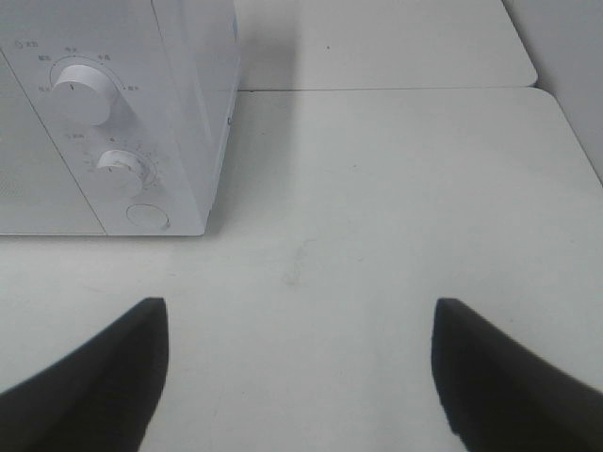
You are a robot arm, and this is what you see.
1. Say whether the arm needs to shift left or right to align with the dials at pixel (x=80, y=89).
left
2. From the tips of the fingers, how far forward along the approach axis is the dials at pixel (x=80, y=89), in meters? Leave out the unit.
0.204
